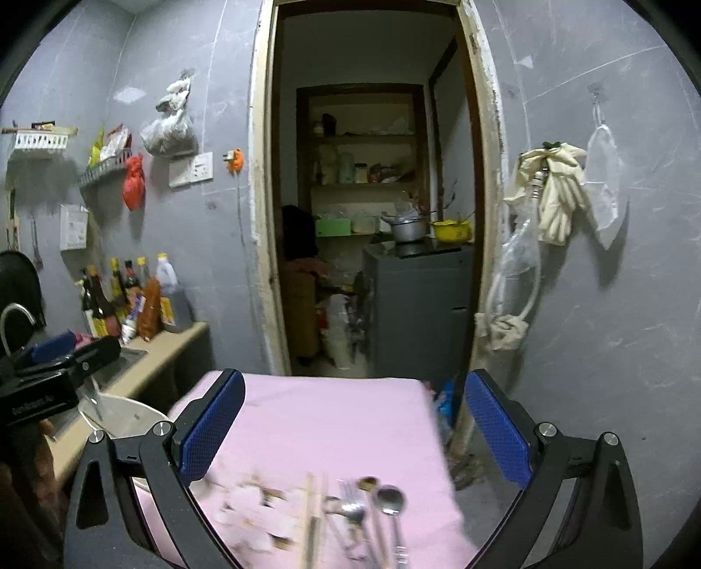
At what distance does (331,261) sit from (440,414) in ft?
4.424

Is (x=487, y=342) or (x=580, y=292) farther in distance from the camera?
(x=487, y=342)

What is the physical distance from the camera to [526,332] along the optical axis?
0.747 m

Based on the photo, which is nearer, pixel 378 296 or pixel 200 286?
pixel 200 286

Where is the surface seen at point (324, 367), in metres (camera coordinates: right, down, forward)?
(-0.200, 0.516, 1.868)

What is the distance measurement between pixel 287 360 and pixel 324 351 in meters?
0.976

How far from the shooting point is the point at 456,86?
107.4 centimetres

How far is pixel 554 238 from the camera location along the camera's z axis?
0.516 meters

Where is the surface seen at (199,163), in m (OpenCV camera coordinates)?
(-0.468, -0.402, 0.653)

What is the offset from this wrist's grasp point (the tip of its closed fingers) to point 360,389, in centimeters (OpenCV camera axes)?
(1.4, 14.6, 37.1)

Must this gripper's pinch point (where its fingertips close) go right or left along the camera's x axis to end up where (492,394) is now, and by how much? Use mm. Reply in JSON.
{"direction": "right", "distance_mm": 50}

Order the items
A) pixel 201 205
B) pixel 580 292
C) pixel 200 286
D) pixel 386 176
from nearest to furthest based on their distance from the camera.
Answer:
pixel 580 292 → pixel 201 205 → pixel 200 286 → pixel 386 176

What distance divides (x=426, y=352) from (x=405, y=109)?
70.88 inches

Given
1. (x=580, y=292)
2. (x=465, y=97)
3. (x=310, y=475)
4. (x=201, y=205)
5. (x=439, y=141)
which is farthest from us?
(x=439, y=141)

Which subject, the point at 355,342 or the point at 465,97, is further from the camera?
the point at 355,342

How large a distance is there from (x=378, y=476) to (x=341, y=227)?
1713 mm

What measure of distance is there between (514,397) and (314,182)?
1827 mm

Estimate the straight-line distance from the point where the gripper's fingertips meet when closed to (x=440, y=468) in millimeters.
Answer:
304

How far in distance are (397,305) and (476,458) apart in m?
0.825

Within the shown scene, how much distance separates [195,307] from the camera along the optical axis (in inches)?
31.48

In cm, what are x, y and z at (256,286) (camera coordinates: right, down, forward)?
(-29.2, -2.6, 78.4)

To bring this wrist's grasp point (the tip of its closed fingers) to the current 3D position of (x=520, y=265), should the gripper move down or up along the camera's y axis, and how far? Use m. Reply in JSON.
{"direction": "up", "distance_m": 0.113}

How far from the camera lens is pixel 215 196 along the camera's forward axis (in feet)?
2.278

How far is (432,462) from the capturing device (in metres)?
0.321

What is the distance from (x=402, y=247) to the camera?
131.8cm

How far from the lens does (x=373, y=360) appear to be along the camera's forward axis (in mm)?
1402

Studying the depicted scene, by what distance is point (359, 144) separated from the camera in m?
1.844
